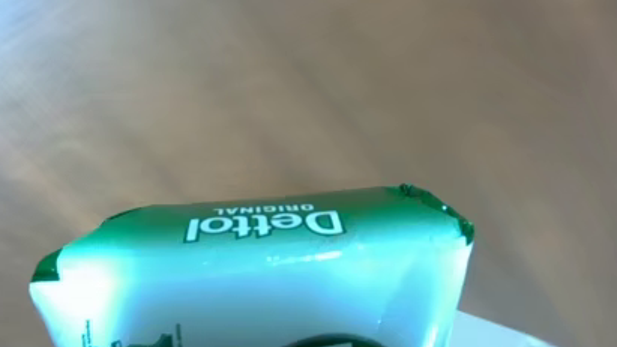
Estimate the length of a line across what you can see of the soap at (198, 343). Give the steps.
True size ≈ 5.0 cm
Opposite edges: (54, 343), (446, 343)
Apparent size = 446 − 54 = 392 px
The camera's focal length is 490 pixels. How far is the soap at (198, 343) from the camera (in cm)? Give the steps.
Depth = focal length × true size / apparent size = 490 × 5.0 / 392 = 6.2 cm
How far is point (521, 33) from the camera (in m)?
0.327
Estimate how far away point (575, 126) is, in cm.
35.8
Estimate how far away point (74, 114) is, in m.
0.226
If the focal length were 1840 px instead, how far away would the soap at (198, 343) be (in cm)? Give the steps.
Depth = focal length × true size / apparent size = 1840 × 5.0 / 392 = 23.5 cm
